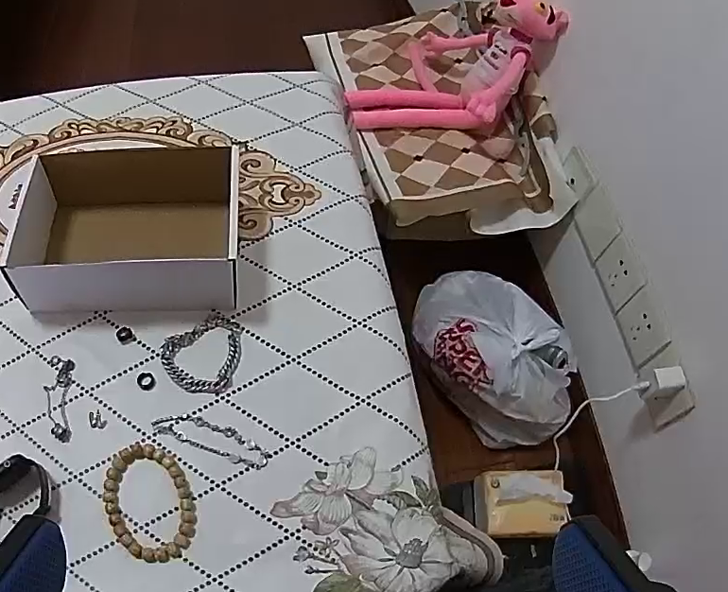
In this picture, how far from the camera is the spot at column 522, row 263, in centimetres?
I'd say 105.7 centimetres.
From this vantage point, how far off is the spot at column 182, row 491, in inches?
Roughly 14.8 inches.
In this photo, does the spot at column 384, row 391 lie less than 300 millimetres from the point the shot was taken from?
No.
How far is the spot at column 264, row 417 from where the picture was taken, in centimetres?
About 42.3 centimetres.
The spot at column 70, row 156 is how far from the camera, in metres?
Looks like 0.446 metres.
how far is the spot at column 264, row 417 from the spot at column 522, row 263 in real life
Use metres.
That's roughly 0.749 metres.
